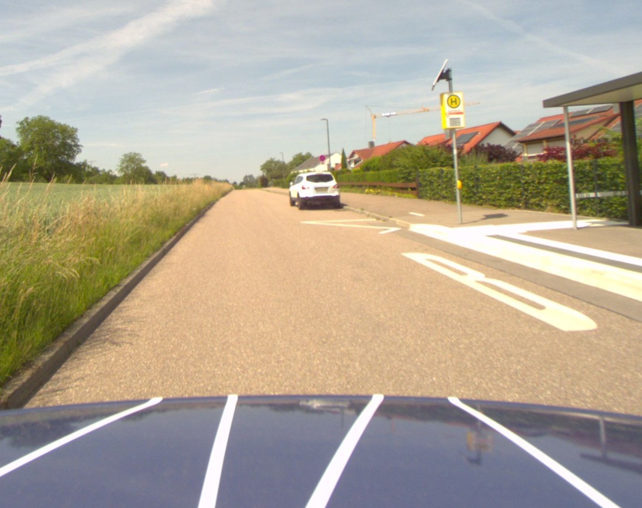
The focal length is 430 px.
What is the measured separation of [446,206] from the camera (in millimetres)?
17199

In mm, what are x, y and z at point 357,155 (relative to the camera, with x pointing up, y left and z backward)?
(15109, -5121, -67068)

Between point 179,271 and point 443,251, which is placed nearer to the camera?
point 179,271

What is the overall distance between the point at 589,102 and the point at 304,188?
38.7 feet

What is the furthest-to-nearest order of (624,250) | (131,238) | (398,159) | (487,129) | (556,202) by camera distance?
(487,129) > (398,159) > (556,202) > (624,250) > (131,238)

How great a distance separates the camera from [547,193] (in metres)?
12.7

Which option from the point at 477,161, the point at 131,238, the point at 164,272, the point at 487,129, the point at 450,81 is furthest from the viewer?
the point at 487,129

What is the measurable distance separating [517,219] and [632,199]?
3176 mm

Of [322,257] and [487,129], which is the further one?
[487,129]

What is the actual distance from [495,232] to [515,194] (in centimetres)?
432

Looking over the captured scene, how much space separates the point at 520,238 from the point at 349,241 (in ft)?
11.4

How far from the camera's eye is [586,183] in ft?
38.0

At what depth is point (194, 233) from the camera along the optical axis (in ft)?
40.8

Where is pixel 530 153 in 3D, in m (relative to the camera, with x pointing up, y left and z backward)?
(8.02, -15.72, -36.56)

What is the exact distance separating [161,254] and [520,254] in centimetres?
651

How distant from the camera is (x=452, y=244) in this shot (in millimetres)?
9781

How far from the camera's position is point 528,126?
41297mm

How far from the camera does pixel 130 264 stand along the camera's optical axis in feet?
22.1

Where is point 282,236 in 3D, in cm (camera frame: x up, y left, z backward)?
(48, 112, -1171)

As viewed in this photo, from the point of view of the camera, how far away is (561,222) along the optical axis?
1160 centimetres

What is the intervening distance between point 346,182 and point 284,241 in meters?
23.6

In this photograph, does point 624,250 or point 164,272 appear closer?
point 164,272

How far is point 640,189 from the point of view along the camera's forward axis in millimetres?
10250
